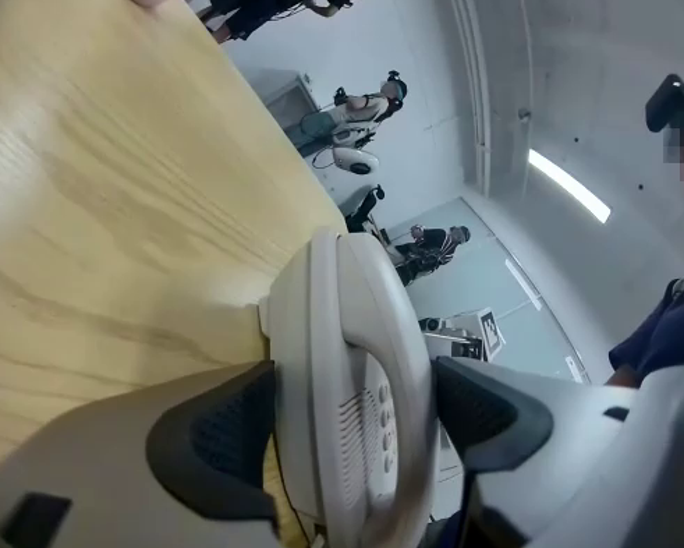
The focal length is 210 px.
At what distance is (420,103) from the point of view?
229.1 cm

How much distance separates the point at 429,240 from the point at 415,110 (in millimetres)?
1997

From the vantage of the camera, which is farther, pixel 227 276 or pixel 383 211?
pixel 383 211

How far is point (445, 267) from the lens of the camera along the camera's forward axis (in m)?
2.915

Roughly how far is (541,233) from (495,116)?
1996mm

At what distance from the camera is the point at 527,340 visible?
1.954 metres

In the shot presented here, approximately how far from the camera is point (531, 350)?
1884 millimetres

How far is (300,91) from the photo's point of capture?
6.644 ft

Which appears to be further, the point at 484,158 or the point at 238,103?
the point at 484,158

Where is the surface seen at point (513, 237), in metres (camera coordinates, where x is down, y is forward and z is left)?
(-0.527, 2.567, -2.582)

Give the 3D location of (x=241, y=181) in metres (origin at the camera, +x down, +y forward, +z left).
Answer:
(-0.086, 0.182, 0.097)

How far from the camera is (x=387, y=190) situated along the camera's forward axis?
3307mm

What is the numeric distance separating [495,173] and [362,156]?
3132 mm

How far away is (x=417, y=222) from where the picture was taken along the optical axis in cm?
354.2

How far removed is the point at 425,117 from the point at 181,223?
3.490 meters

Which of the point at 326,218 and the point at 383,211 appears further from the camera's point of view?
the point at 383,211

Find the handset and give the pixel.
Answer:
[403, 357]

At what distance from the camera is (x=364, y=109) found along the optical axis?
4.622 ft
